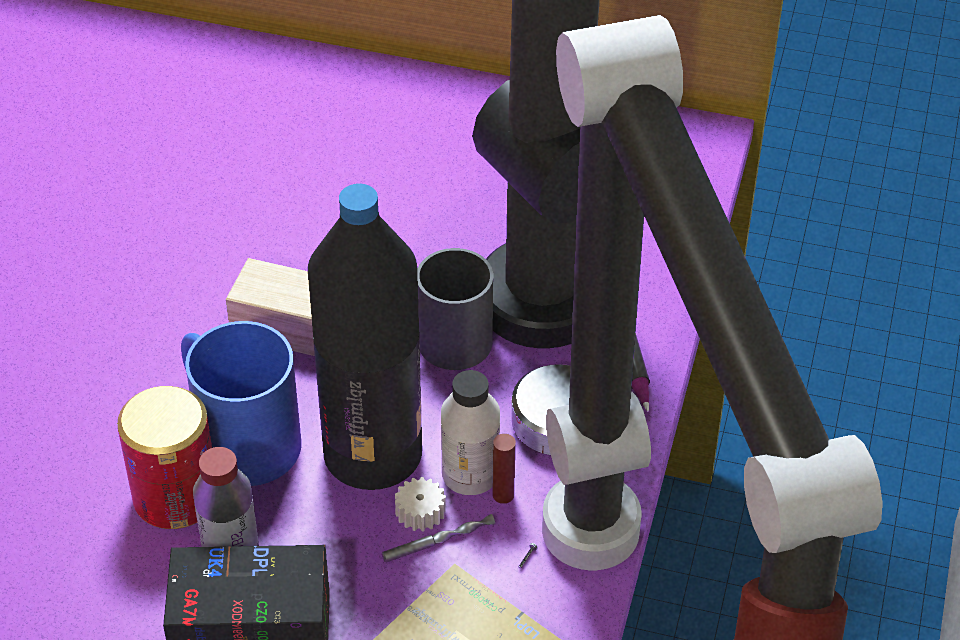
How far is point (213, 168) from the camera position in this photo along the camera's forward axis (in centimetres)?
198.6

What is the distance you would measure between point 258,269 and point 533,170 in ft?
1.00

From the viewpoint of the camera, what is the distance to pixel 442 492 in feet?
5.52

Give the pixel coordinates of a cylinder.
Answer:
(504, 468)

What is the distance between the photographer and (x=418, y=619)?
159.6 centimetres

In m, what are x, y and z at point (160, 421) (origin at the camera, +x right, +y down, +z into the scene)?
(-0.264, 0.084, 1.617)

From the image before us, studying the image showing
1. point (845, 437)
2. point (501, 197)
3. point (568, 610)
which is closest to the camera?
point (845, 437)

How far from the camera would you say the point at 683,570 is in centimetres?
239.9

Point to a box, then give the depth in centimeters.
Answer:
[247, 593], 155.1 centimeters

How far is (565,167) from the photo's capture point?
1.66m

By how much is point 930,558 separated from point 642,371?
0.79 meters

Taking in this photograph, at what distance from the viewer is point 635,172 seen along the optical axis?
1.29m

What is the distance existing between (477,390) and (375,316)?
0.427 ft

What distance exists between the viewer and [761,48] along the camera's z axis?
197.1cm

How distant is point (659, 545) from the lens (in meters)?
2.42

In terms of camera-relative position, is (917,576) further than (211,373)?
Yes

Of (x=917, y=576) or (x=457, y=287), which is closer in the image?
(x=457, y=287)

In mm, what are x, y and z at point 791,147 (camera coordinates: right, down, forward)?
(465, -257, 2921)

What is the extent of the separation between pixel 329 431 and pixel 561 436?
0.748 feet
